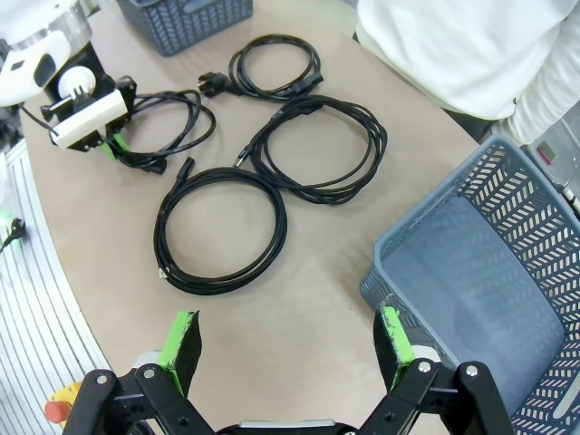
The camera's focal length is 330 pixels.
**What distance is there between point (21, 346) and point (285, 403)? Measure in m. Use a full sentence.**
The Euclidean distance from point (21, 346) to point (285, 403) measures 0.556 metres.

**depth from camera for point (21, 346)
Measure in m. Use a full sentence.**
The scene depth at point (21, 346) is 0.466 metres.

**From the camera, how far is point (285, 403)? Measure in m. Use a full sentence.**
The range from the camera to point (285, 403) is 0.328 metres.

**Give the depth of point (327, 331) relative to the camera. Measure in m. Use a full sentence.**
The camera's distance to point (327, 331) comes out to 0.356 metres.

